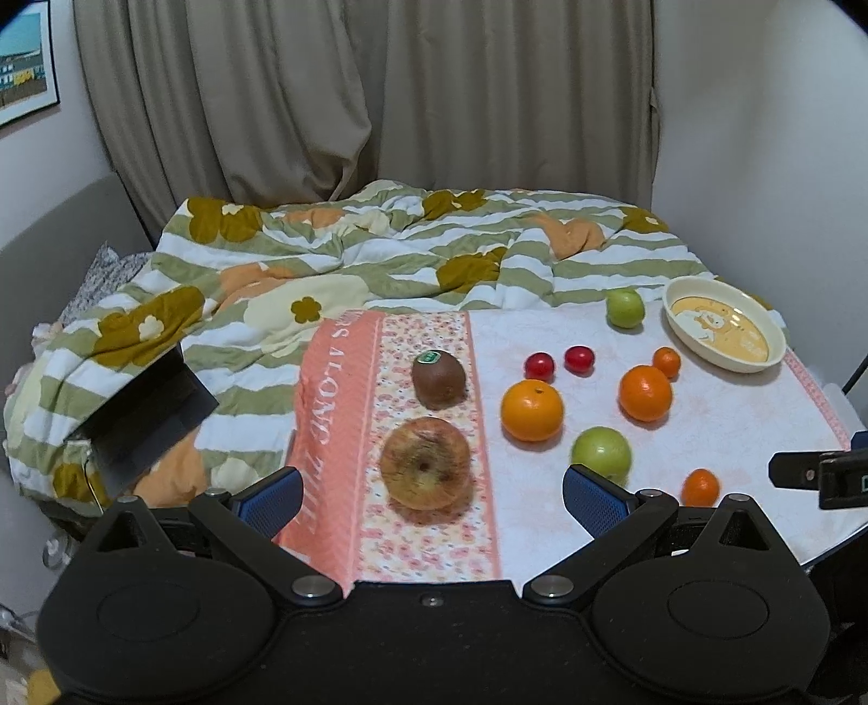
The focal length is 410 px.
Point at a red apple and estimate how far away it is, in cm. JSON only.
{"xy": [425, 462], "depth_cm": 29.1}
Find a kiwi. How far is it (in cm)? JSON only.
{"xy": [438, 378], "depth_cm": 38.9}
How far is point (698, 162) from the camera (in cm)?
99.3
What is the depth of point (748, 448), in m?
0.33
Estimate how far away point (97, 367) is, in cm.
67.9
